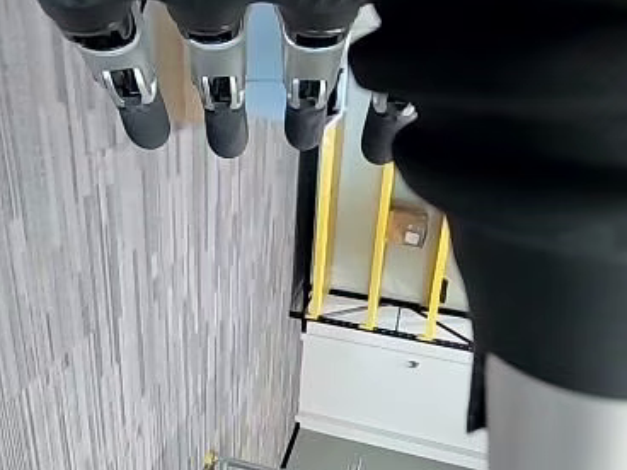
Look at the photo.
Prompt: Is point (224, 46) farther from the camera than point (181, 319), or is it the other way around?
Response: point (181, 319)

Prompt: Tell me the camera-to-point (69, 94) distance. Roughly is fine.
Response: 83 centimetres

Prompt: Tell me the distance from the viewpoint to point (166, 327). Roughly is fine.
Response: 132 centimetres

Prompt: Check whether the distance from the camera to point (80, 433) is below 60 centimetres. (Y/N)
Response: N

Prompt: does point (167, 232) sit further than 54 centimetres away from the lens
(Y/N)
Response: Y

